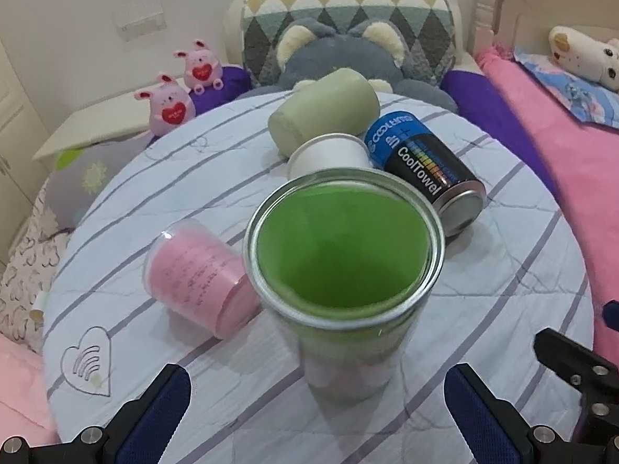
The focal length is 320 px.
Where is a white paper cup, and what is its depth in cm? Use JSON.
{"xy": [335, 150], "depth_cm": 23.2}
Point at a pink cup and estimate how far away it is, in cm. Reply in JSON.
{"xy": [192, 273], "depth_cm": 19.5}
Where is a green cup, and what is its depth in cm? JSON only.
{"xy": [344, 251], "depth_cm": 14.3}
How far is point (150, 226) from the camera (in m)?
0.295
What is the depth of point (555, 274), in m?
0.225
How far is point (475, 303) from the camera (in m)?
0.222
